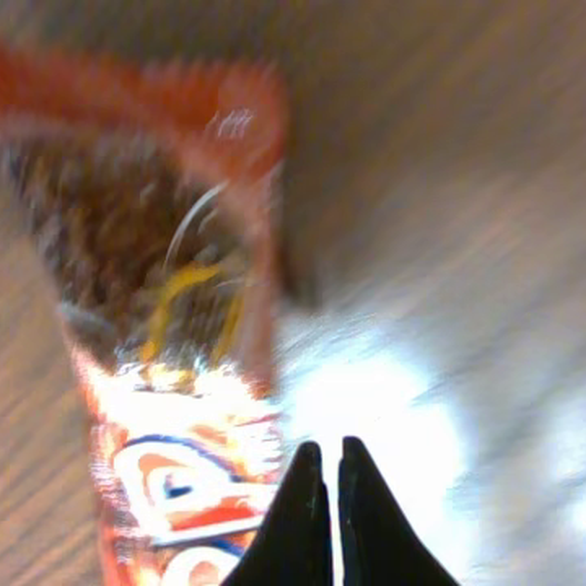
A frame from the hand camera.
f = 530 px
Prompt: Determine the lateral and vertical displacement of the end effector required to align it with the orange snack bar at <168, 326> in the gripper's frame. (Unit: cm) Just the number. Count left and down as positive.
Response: (+2.8, -2.4)

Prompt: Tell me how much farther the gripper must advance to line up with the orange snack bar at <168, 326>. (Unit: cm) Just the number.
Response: 1.5

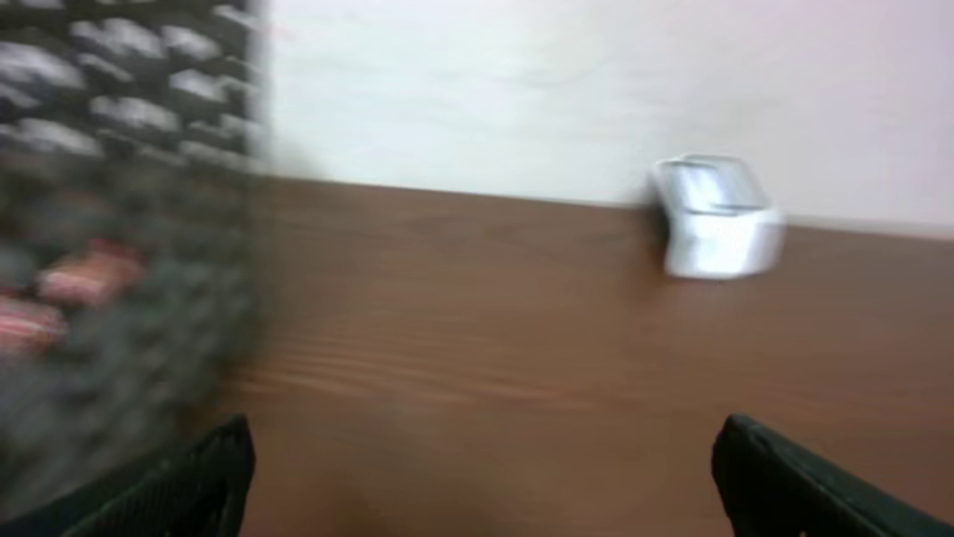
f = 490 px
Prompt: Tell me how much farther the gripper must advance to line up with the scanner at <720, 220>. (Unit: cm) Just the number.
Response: 36.8

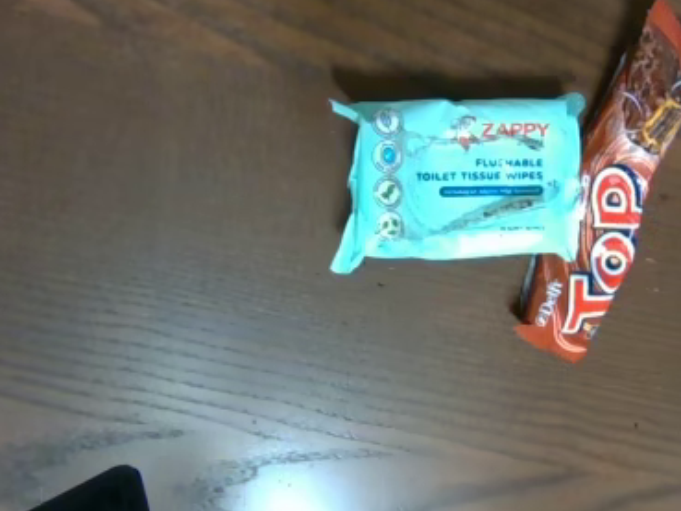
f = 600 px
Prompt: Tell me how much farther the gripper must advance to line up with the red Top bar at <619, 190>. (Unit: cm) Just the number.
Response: 21.7

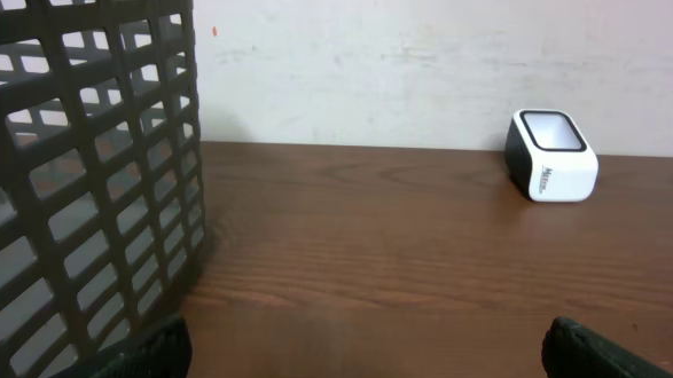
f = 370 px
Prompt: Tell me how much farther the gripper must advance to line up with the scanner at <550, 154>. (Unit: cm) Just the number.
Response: 35.6

